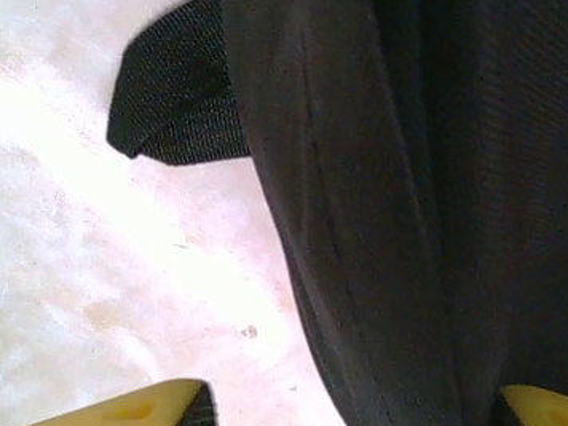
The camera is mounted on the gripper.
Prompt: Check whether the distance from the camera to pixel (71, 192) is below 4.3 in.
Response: no

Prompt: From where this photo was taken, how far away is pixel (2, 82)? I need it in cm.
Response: about 17.7 cm

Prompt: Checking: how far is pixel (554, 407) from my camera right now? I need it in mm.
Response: about 80 mm

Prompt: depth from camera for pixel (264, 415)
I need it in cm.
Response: about 25.8 cm

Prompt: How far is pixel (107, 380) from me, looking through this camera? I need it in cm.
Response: about 23.5 cm

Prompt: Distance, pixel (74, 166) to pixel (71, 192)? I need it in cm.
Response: about 0.9 cm

